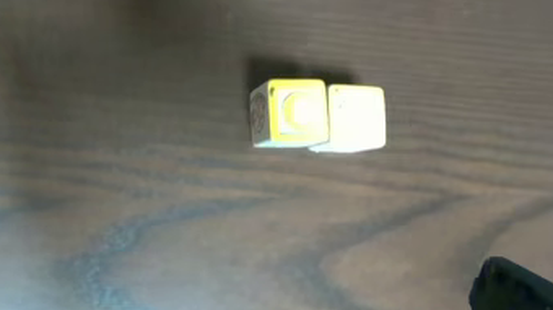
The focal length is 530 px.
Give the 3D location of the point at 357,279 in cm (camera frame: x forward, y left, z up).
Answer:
(29.3, -4.1, -6.5)

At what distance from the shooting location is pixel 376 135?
0.889 ft

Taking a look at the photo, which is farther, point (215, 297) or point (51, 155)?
point (215, 297)

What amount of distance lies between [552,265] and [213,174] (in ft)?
0.68

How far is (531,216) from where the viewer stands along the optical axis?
335 millimetres

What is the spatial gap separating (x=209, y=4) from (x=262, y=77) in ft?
0.16

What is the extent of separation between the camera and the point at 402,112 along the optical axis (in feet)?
1.03

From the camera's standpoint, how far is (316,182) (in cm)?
29.0

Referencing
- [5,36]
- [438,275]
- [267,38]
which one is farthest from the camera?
[438,275]

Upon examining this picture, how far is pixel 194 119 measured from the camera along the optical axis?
270 millimetres

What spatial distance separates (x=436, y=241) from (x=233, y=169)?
0.402 feet

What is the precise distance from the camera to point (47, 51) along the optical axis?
0.25m

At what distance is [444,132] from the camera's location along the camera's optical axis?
321mm

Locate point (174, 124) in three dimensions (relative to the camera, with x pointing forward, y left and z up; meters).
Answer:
(0.266, 0.052, 0.016)

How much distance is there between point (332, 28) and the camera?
0.30m

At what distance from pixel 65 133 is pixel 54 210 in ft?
0.12

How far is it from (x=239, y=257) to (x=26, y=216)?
0.10m

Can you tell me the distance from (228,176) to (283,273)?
0.06 meters

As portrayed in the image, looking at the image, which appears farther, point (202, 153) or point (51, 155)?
point (202, 153)

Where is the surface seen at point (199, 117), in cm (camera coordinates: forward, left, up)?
(27.1, 4.0, 1.9)

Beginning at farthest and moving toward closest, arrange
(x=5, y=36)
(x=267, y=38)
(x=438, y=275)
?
(x=438, y=275), (x=267, y=38), (x=5, y=36)

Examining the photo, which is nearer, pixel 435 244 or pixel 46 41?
pixel 46 41

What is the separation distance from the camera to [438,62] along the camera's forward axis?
325 mm
